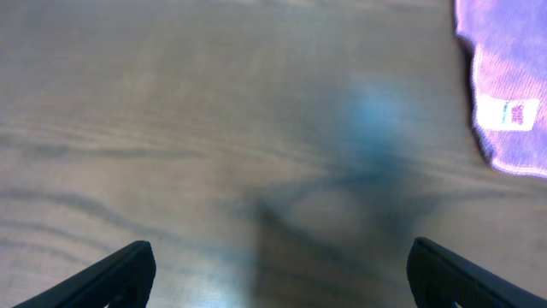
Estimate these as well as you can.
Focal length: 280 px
Question: So how far away from us is point 409,68 in this picture? Roughly is fine.
Answer: roughly 24 cm

Question: So how far away from us is point 312,251 in this picture? Roughly is fine.
Answer: roughly 19 cm

Question: So how far away from us is point 300,286 in this picture? Roughly is fine.
Answer: roughly 18 cm

Question: So how far away from us is point 102,203 in this picture? Roughly is fine.
Answer: roughly 21 cm

Question: So how far away from us is point 148,50 in this picture? Roughly is fine.
Answer: roughly 28 cm

Question: So how far away from us is point 435,259 in this picture? Roughly is fine.
Answer: roughly 7 cm

Question: Please tell me the depth of point 70,187 as seen from the camera. Roughly is fine.
Answer: roughly 22 cm

